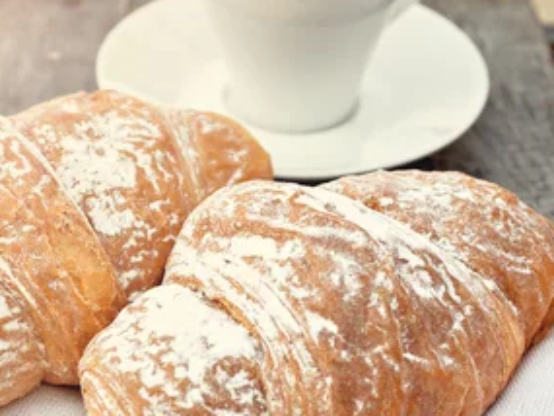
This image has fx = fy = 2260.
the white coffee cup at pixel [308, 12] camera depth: 71 centimeters.
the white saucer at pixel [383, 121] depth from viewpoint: 75 centimeters.
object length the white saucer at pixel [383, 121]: 13 centimeters.
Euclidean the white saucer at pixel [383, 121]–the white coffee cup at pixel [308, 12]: 5 centimeters.
